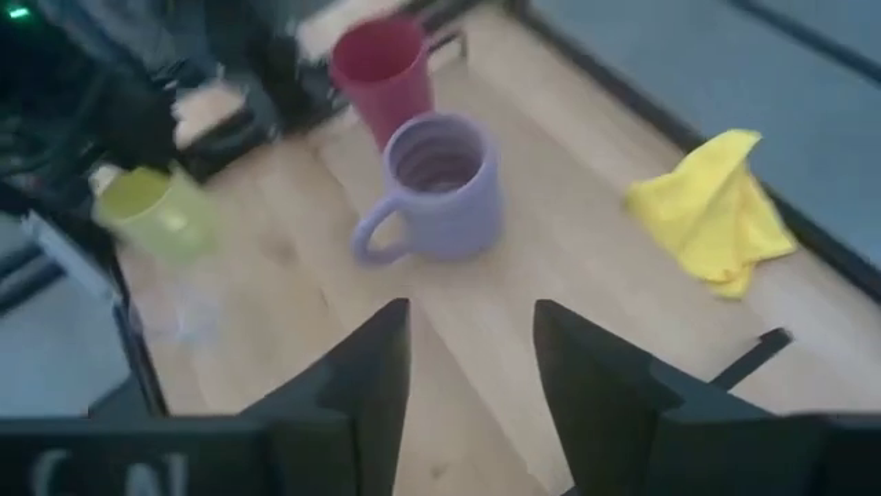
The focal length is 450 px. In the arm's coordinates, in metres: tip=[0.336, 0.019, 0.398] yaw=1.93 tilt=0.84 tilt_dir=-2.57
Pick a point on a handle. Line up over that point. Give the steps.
Handle: at (383, 255)
Where the gripper would land: (535, 423)
Offset right in the picture ≈ -0.107 m
Offset up in the picture ≈ 0.125 m
Picture right, in the arm's axes = (cos(yaw), sin(yaw)) = (cos(1.93), sin(1.93)) = (-0.352, 0.936)
Picture up, in the arm's axes = (-sin(yaw), cos(yaw)) = (-0.936, -0.352)
Move = offset right * picture right + offset up * picture up = -0.107 * (-0.352, 0.936) + 0.125 * (-0.936, -0.352) = (-0.079, -0.144) m
New position = tip + move = (0.336, 0.019) + (-0.079, -0.144) = (0.257, -0.125) m
Length of the move = sqrt((-0.079)^2 + (-0.144)^2) = 0.164 m
Lined up already (within 0.02 m)? 0.164 >= 0.02, so no
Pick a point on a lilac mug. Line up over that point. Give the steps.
Lilac mug: at (438, 156)
Where the gripper would land: (535, 423)
Offset right in the picture ≈ -0.055 m
Offset up in the picture ≈ 0.197 m
Picture right, in the arm's axes = (cos(yaw), sin(yaw)) = (cos(1.93), sin(1.93)) = (-0.352, 0.936)
Picture up, in the arm's axes = (-sin(yaw), cos(yaw)) = (-0.936, -0.352)
Move = offset right * picture right + offset up * picture up = -0.055 * (-0.352, 0.936) + 0.197 * (-0.936, -0.352) = (-0.165, -0.121) m
New position = tip + move = (0.336, 0.019) + (-0.165, -0.121) = (0.171, -0.102) m
Length of the move = sqrt((-0.165)^2 + (-0.121)^2) = 0.205 m
Lined up already (within 0.02 m)? 0.205 >= 0.02, so no
